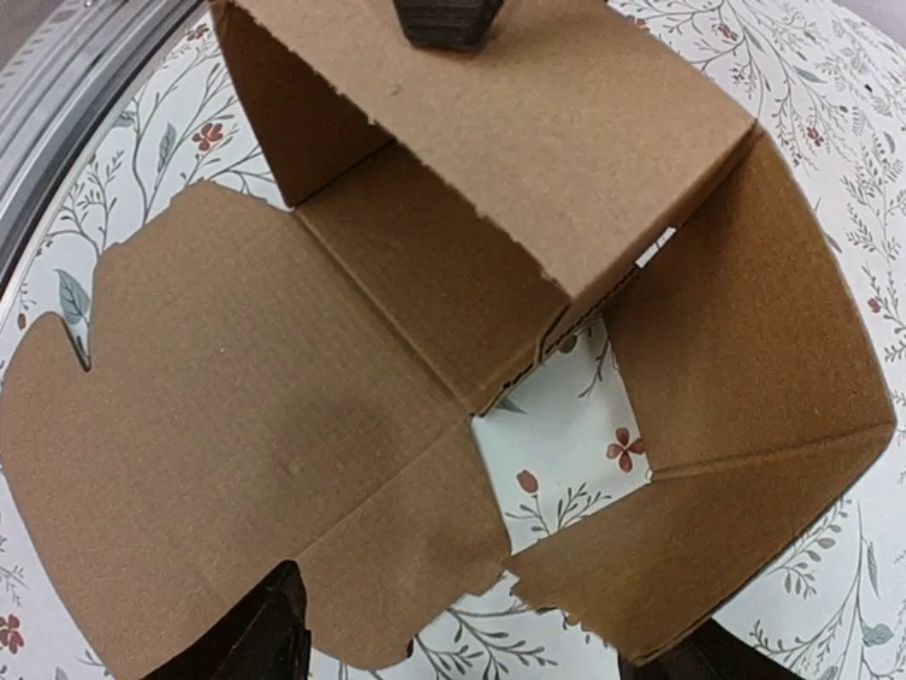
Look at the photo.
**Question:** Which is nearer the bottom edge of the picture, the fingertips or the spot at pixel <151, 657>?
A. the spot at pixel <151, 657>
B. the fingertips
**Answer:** A.

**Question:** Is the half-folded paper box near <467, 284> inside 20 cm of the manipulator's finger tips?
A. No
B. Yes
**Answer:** B.

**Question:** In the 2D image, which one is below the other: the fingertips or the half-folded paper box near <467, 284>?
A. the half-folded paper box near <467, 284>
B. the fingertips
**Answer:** B.

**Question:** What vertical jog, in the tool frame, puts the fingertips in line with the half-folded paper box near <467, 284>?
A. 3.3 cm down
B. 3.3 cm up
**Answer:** B.

